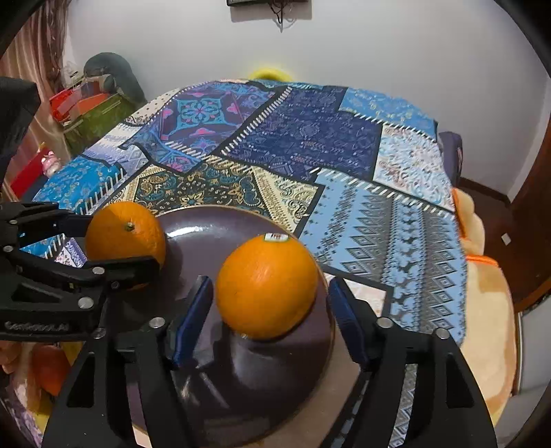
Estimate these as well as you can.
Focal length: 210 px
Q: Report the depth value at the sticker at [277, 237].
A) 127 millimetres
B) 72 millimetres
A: A) 127 millimetres
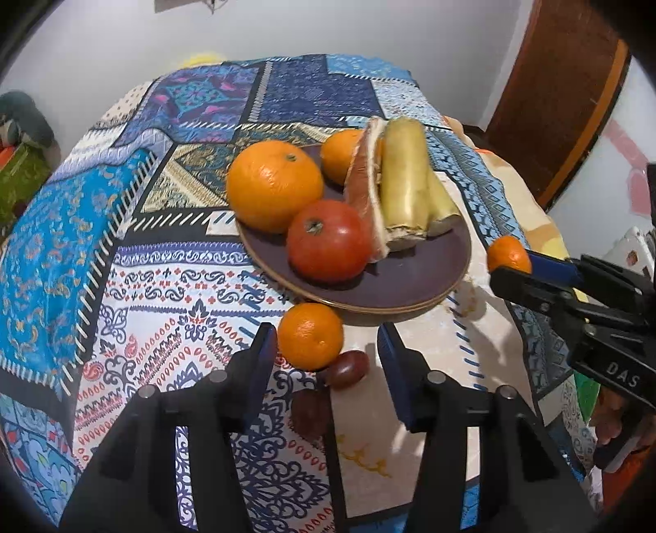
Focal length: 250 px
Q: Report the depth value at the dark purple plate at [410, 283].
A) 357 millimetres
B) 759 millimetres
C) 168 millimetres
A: C) 168 millimetres
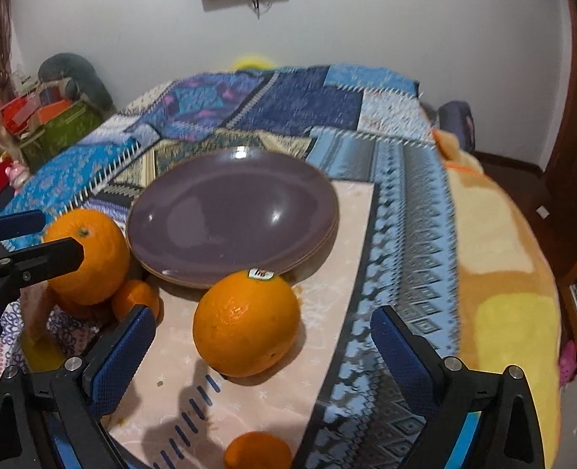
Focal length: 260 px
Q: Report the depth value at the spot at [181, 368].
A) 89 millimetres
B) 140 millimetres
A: B) 140 millimetres
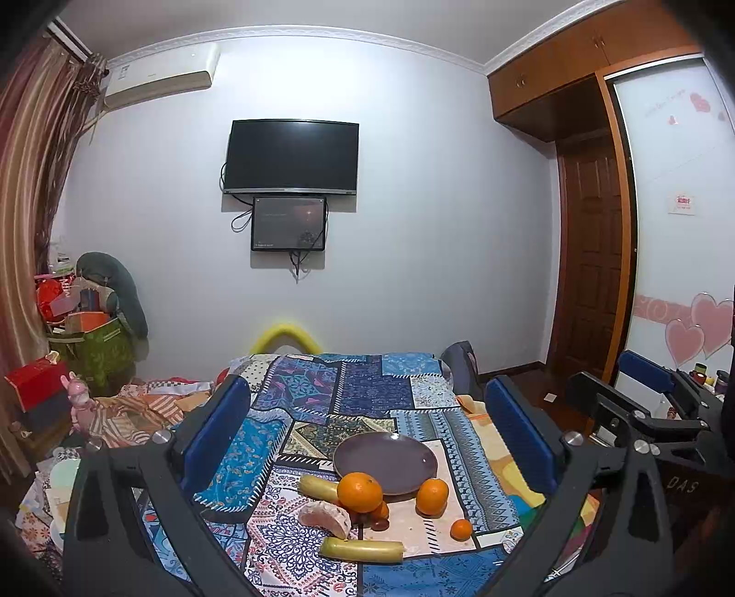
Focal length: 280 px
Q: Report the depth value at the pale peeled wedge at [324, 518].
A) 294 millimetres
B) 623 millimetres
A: A) 294 millimetres
